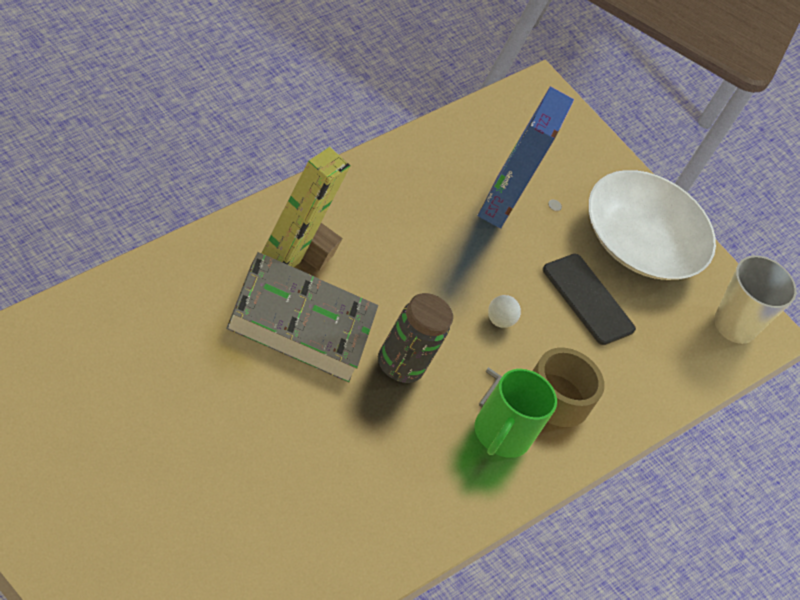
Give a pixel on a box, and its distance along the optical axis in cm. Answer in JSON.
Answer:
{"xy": [306, 207], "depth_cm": 361.0}

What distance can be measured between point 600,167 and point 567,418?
19.25 inches

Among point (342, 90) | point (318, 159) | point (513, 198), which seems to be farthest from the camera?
point (342, 90)

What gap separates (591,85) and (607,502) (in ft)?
3.19

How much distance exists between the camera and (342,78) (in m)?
5.16

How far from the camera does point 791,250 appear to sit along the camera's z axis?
5.30 m

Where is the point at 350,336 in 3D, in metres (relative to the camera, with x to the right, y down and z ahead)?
(-0.063, 0.046, 3.642)

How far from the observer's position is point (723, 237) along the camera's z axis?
17.256 feet

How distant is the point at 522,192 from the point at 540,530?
0.98m

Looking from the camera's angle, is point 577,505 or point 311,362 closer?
point 311,362

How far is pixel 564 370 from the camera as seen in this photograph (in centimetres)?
376.2

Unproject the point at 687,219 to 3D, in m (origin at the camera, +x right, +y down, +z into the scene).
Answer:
(0.402, -0.112, 4.015)

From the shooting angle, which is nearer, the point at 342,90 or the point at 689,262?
the point at 689,262

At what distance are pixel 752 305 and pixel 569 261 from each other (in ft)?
0.83

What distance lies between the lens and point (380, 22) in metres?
5.29

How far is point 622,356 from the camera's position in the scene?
3835 mm

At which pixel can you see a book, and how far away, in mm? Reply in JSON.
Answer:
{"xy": [303, 317], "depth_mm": 3633}

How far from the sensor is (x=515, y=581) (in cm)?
458.5

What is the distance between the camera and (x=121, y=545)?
3354 millimetres
